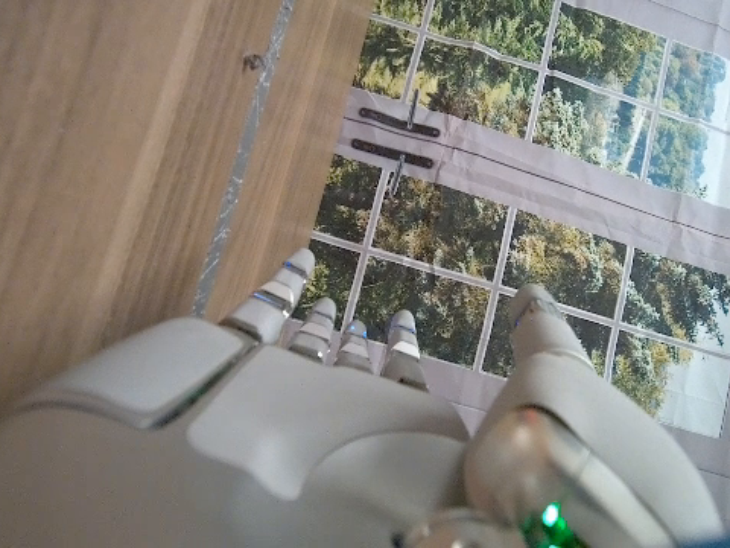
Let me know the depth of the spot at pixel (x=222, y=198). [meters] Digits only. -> 0.233
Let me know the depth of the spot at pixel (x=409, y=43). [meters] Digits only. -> 0.533
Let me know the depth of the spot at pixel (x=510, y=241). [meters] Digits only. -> 0.486
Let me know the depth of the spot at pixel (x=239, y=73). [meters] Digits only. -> 0.217
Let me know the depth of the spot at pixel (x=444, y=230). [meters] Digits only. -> 0.494
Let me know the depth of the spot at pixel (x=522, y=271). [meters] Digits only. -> 0.481
